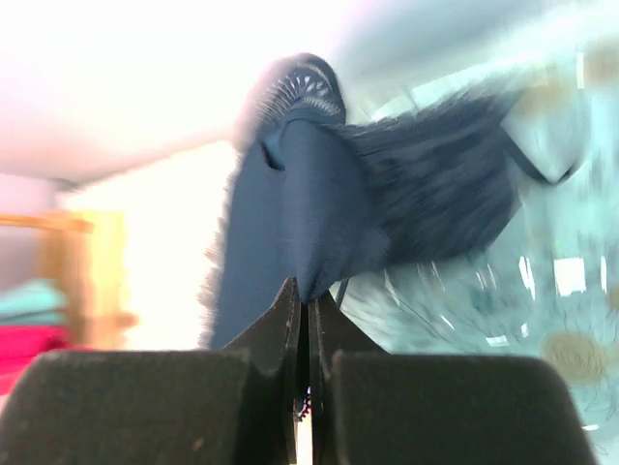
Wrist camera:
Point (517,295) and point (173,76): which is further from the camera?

The more distant is point (173,76).

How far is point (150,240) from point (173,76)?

Estimated: 334 mm.

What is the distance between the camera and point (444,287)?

342 mm from the camera.

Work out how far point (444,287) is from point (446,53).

My estimate is 204 mm.

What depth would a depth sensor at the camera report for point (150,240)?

It's about 633 mm away.

